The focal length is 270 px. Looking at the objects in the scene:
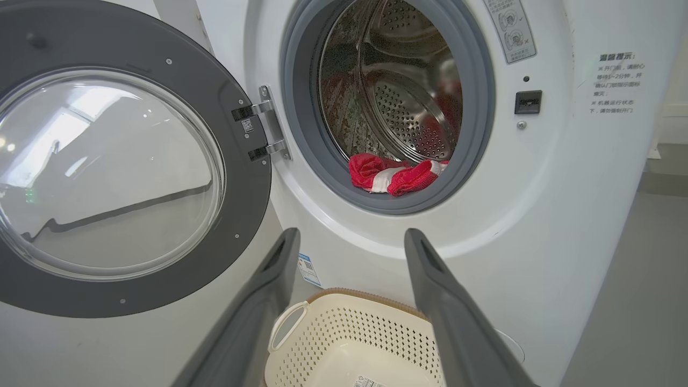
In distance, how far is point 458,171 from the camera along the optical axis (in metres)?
0.333

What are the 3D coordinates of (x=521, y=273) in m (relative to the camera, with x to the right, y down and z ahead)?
(0.232, 0.077, 0.332)

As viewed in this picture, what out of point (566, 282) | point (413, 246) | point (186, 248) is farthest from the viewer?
point (186, 248)

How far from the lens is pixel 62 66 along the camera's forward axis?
31.4cm

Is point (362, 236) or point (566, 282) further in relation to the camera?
point (362, 236)

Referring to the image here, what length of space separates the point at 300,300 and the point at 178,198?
453 millimetres

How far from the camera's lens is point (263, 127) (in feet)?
1.612

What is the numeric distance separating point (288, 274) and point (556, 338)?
0.435m

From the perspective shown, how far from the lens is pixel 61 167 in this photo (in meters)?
0.336

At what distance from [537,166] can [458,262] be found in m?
0.166

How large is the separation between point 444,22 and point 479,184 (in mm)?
185

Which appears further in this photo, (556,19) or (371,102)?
(371,102)

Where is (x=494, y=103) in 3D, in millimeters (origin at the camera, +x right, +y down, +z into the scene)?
(163, -117, 275)

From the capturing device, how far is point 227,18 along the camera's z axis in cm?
42.3

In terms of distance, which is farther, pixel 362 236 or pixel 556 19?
pixel 362 236

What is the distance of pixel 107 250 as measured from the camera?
0.390 meters

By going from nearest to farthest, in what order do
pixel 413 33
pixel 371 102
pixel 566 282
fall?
1. pixel 566 282
2. pixel 413 33
3. pixel 371 102

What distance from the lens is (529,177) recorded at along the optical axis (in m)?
0.284

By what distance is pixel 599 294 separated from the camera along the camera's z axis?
0.287 metres

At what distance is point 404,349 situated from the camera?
51.5 cm

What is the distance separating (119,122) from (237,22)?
0.235m

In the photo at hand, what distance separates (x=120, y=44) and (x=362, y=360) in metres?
0.668

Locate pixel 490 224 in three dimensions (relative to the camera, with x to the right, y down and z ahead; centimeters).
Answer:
(19.5, 1.4, 33.9)
